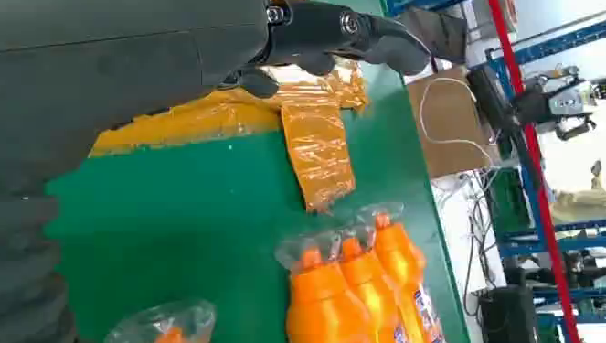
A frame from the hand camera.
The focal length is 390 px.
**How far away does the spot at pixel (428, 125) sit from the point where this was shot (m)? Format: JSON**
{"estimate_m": 0.776}

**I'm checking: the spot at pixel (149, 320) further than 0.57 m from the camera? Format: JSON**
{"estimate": false}

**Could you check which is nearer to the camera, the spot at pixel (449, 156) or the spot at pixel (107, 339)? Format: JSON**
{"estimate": "spot at pixel (107, 339)"}

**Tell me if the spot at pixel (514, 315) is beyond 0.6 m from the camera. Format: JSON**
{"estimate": true}

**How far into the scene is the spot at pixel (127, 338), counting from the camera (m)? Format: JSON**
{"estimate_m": 0.245}

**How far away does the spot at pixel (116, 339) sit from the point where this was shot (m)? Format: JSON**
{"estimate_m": 0.245}

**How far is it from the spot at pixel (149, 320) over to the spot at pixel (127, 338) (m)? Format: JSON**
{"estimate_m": 0.017}

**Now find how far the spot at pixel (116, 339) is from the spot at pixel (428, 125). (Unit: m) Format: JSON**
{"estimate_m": 0.675}

